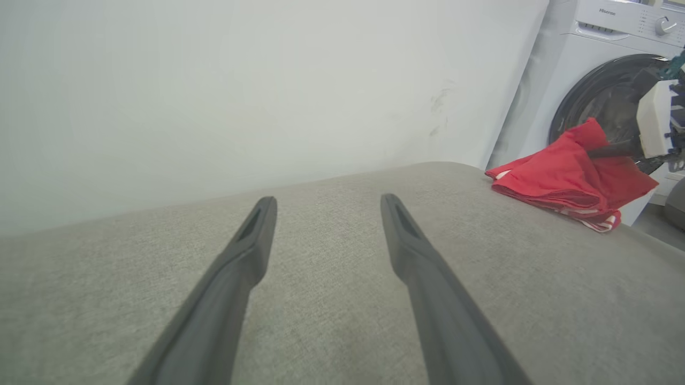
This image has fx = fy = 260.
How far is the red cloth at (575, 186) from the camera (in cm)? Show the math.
True size ≈ 13.8 cm
Opposite edges: (540, 151), (615, 226)
Size in pixels = √((615 − 540)² + (226 − 151)²) = 106 px
Depth = focal length × true size ÷ size in pixels = 260 × 13.8 ÷ 106 = 33.8 cm
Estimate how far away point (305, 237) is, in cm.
22.9
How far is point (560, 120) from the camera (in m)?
1.021
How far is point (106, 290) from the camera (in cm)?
15.5
